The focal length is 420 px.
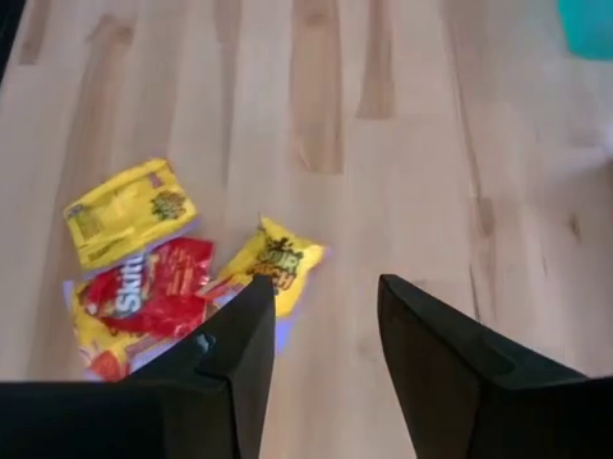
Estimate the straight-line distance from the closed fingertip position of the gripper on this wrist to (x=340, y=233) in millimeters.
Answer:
189

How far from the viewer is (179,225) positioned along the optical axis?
0.275 meters

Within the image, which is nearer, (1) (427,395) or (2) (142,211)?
(1) (427,395)

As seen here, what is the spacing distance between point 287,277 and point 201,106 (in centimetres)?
15.8

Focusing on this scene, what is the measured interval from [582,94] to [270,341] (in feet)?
1.234

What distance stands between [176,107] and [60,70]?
0.102 metres

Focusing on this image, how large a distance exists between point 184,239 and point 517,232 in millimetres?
237

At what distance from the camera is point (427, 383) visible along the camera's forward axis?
0.079m

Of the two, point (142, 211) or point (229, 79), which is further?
point (229, 79)

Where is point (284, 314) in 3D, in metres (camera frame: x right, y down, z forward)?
(-0.015, 0.054, 0.267)

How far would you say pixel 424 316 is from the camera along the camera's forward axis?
8.1cm

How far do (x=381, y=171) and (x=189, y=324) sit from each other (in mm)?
175

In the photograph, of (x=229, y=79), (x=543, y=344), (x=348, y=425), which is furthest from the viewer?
(x=229, y=79)

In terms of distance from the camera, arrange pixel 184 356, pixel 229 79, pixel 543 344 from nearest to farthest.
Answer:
1. pixel 184 356
2. pixel 543 344
3. pixel 229 79

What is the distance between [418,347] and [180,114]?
291 millimetres

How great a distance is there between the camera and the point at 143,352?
239 millimetres

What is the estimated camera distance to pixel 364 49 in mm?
351

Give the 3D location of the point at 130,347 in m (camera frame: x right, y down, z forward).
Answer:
(-0.102, 0.069, 0.239)

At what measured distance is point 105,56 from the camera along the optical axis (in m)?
0.334

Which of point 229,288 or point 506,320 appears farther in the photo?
point 506,320

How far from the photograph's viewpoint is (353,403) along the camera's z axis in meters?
0.262

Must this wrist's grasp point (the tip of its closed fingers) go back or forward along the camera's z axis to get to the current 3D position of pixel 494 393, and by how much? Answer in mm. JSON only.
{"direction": "back", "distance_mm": 51}

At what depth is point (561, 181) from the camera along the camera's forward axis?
12.64 inches

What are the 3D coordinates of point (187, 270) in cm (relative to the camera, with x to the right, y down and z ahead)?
(-7.6, 2.6, 26.3)

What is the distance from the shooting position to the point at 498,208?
31.1cm

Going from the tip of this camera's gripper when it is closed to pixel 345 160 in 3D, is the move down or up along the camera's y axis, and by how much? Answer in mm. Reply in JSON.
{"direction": "up", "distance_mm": 71}

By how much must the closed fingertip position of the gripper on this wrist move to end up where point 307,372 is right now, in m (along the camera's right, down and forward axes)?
(-0.008, 0.074, 0.157)
